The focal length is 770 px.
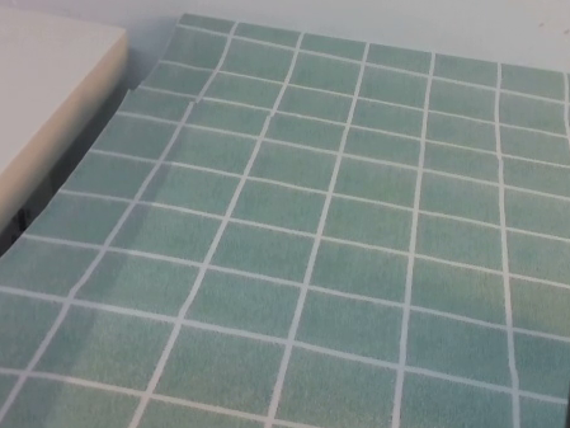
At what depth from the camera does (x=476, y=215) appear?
428 millimetres

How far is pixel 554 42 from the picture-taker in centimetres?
54.9

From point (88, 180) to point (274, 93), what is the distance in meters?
0.150

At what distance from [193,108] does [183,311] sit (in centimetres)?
18.3

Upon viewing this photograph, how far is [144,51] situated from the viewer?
608 millimetres

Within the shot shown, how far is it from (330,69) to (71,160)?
0.615 ft

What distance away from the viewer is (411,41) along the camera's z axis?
0.567 m

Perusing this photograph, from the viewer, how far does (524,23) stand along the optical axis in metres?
0.544

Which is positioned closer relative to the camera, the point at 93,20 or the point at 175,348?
the point at 175,348

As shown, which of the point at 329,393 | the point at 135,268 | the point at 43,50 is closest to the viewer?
the point at 329,393

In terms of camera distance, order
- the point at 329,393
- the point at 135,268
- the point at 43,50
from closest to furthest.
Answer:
the point at 329,393, the point at 135,268, the point at 43,50

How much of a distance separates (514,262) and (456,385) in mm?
96

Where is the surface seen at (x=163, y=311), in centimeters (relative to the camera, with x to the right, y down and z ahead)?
(-5.5, 4.4, 35.4)

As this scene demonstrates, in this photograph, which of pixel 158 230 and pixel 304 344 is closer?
pixel 304 344

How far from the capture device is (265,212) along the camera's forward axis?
0.417 meters

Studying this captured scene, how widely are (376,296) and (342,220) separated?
2.38 inches

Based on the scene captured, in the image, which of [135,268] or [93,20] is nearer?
[135,268]

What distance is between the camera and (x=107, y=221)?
402mm

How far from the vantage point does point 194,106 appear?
0.502 m

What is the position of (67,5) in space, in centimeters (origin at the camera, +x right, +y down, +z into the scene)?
(-16.1, -15.5, 59.6)

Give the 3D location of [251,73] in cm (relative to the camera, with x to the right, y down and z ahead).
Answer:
(-2.3, -9.8, 54.0)

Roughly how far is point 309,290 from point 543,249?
133 millimetres

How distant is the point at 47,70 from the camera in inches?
19.85
